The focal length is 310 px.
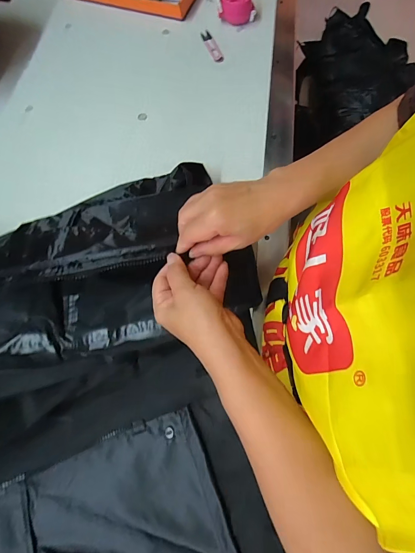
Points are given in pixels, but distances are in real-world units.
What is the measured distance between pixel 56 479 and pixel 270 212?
404mm

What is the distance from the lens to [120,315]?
439mm

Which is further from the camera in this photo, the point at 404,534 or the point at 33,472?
the point at 33,472

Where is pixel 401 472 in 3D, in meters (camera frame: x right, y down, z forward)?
(0.095, 0.091, 0.159)

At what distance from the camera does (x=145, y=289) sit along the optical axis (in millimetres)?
438

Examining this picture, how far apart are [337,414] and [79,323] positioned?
342mm

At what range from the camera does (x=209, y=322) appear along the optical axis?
28.8 centimetres

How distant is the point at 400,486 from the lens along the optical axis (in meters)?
0.16

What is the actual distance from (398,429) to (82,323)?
378 mm

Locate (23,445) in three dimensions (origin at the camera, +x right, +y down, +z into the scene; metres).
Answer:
(-0.209, 0.189, 0.443)

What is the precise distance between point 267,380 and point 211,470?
0.673ft

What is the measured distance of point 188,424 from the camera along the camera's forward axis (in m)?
0.44

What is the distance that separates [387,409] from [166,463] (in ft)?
1.08

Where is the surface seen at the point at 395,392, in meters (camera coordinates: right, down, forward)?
(0.102, 0.059, 0.169)

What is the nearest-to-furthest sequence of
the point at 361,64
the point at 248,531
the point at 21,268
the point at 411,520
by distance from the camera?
the point at 411,520, the point at 21,268, the point at 248,531, the point at 361,64

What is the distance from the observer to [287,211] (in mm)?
298

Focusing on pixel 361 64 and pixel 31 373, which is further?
pixel 361 64

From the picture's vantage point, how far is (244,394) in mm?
268

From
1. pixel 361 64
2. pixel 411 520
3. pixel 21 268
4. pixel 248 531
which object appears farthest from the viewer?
pixel 361 64

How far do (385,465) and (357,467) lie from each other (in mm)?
22

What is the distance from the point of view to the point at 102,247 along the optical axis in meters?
0.37

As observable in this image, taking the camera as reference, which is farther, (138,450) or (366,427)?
(138,450)

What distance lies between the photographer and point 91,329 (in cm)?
43.8
